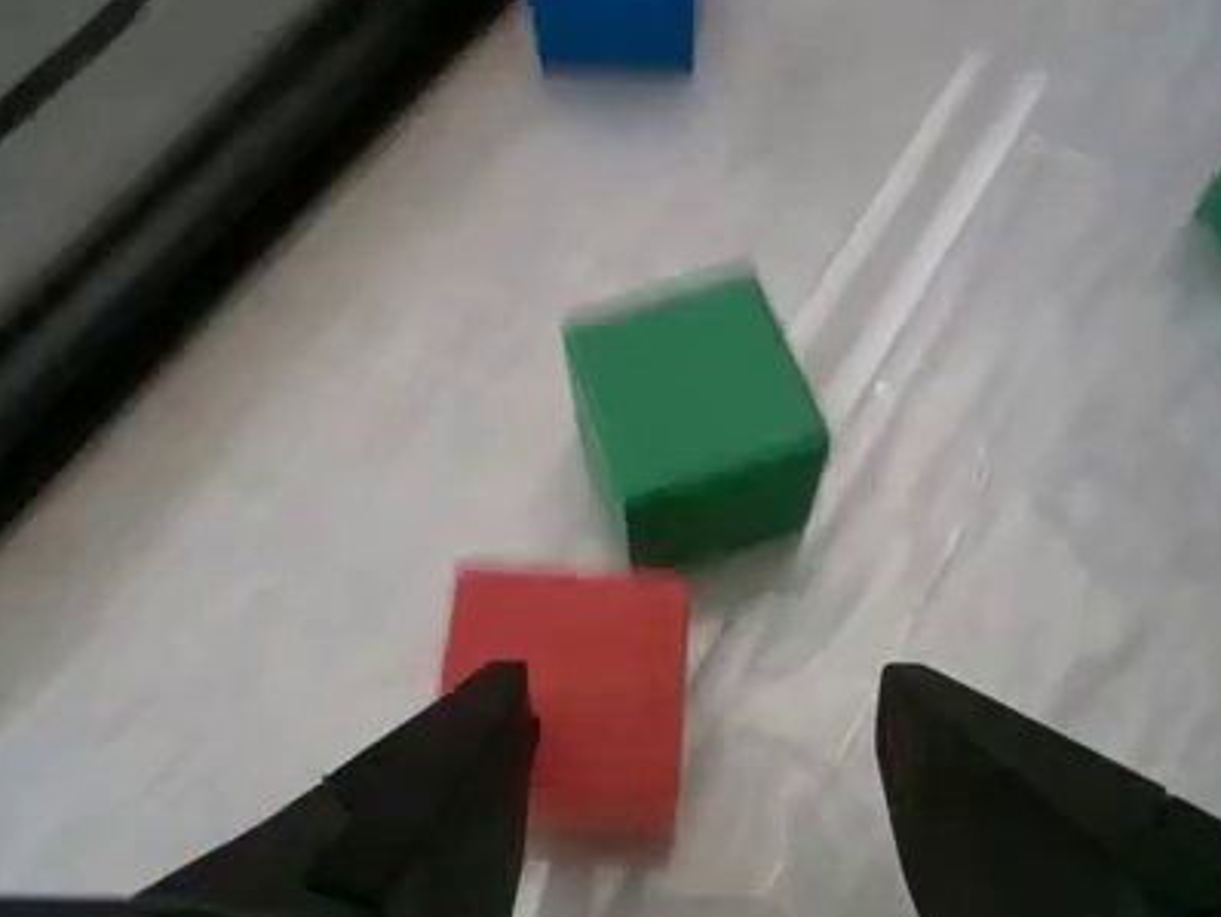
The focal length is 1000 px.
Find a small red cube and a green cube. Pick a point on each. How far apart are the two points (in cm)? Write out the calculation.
Small red cube: at (593, 627), depth: about 12.2 cm
Green cube: at (704, 427), depth: about 13.4 cm
Offset across the image: about 3.0 cm
Depth offset = 13.4 - 12.2 = 1.2 cm
Total distance = sqrt(offset across the image^2 + depth offset^2) = sqrt(3.0^2 + 1.2^2) = 3.2 cm
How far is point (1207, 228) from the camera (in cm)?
17.7
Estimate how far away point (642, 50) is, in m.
0.20
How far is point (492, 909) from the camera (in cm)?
8.9
